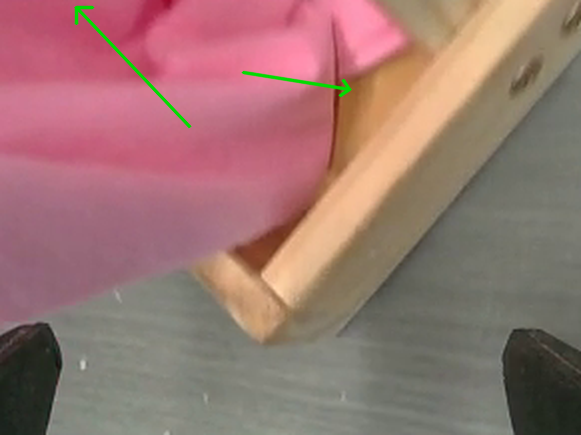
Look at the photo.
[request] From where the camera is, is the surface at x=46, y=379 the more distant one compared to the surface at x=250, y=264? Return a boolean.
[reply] false
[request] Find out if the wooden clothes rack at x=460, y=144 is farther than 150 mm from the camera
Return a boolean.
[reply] true
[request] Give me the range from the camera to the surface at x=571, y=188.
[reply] 243 mm
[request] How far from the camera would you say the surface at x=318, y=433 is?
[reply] 273 mm
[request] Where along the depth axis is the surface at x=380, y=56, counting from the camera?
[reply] 251 mm
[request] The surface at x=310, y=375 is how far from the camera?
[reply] 276 mm
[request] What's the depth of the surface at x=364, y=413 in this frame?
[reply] 266 mm
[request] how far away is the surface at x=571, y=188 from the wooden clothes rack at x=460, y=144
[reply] 45 mm
